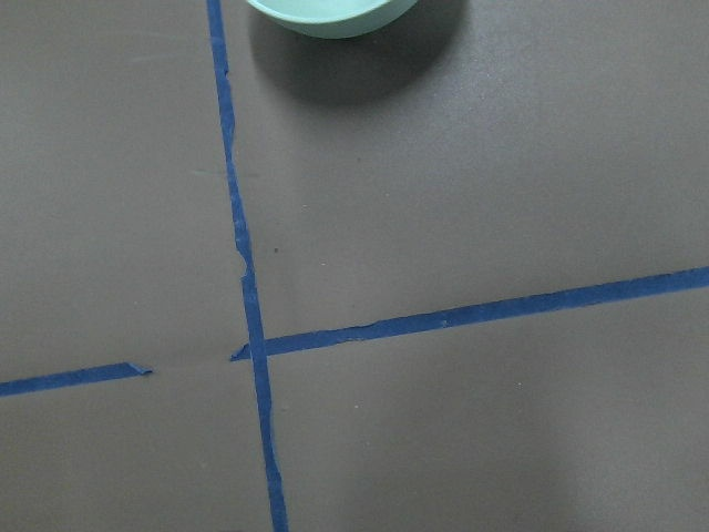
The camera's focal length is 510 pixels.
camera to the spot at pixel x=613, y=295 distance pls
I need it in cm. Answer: about 27.0 cm
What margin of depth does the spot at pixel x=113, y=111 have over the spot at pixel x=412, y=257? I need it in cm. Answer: about 5.0 cm
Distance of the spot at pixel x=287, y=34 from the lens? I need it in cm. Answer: about 32.1 cm
